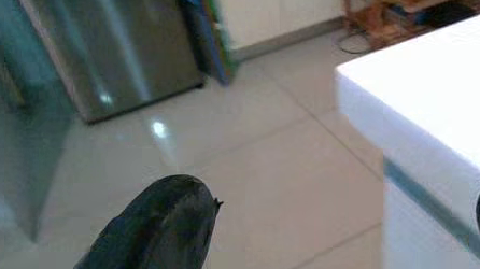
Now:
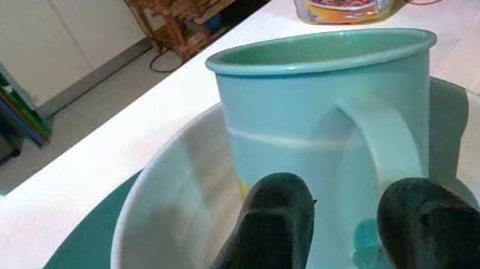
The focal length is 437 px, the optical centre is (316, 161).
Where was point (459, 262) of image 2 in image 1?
on the gripper
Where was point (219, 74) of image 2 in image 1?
out of view
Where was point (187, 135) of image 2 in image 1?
out of view
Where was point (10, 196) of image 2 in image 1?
[429, 37]
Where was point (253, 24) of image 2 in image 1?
out of view
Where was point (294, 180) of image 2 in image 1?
on the gripper
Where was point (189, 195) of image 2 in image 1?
out of view
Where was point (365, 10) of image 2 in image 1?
out of view
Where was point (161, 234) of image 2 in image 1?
out of view
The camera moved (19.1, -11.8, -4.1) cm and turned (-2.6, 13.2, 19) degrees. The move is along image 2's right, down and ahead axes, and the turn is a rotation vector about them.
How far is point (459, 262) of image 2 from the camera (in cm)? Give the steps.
Match in image 1: it moves with the camera, so can't triangulate
Depth by eye ≈ 6.6 cm
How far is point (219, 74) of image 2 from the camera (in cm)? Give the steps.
Match in image 1: out of view, so can't triangulate
Depth by eye ≈ 14.7 cm
